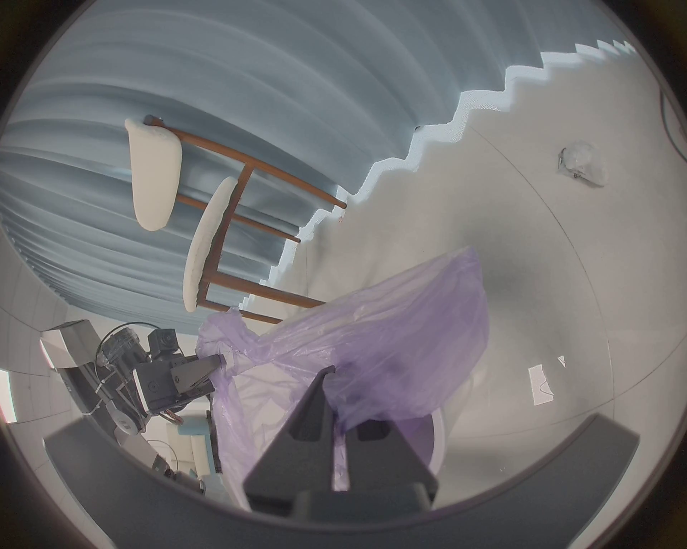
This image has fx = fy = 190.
### Range to point <472, 226>?
13.7 inches

### how far away is point <468, 221> from point <508, 341>
10.3 inches

### Tell me the distance from the viewpoint to point <487, 382>.
10.1 inches

### Which one is deeper in the image, point <468, 221> or point <266, 264>?
point <266, 264>

### What is the distance between the camera and point <394, 163>?
22.4 inches

### What's the as-the-crow-flies distance from point <472, 226> to point <506, 289>?
6.1 inches

### For this image, is point <508, 341> less than 6 inches away from the camera?
no

